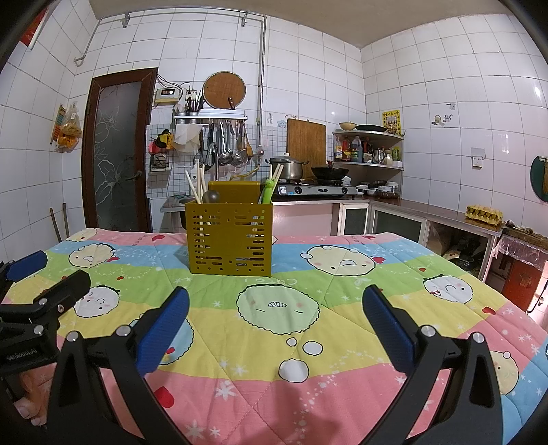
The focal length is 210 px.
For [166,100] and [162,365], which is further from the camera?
[166,100]

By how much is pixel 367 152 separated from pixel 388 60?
123.5cm

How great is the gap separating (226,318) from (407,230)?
145.9 centimetres

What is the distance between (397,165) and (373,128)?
1.409ft

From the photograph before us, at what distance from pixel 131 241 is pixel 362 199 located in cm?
162.6

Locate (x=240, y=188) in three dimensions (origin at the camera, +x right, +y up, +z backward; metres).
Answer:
(-0.069, 0.071, -0.411)

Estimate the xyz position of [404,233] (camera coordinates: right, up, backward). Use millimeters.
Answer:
(937, -63, -1324)

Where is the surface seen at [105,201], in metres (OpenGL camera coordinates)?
(-1.404, 0.189, -1.323)

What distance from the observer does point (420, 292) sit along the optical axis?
0.878 feet

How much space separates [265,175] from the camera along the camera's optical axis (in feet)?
5.821

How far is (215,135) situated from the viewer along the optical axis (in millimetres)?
1490

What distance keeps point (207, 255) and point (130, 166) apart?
5.009 ft

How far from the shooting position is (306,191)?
142.5cm

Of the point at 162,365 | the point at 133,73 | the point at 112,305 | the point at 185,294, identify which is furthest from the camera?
the point at 133,73

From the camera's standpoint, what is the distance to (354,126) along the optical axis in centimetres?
184.4

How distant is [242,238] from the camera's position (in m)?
0.355

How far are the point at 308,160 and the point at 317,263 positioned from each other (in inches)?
65.88

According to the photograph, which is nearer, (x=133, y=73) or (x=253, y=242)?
(x=253, y=242)

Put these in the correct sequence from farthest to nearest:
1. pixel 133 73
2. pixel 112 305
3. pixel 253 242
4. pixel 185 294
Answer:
pixel 133 73
pixel 253 242
pixel 112 305
pixel 185 294

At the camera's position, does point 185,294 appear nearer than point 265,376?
Yes

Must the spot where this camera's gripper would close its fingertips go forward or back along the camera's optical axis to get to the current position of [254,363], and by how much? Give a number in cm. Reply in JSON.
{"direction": "forward", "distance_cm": 4.5}

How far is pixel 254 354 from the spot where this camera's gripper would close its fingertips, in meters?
0.115

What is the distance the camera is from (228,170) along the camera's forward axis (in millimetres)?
1635

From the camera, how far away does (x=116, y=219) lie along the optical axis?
4.583 ft

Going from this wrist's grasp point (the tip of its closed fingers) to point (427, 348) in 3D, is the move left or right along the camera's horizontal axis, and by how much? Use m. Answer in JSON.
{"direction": "right", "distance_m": 0.049}

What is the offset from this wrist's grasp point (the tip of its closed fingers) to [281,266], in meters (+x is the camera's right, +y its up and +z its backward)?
(0.011, -0.044, -0.270)

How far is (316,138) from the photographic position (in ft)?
6.258
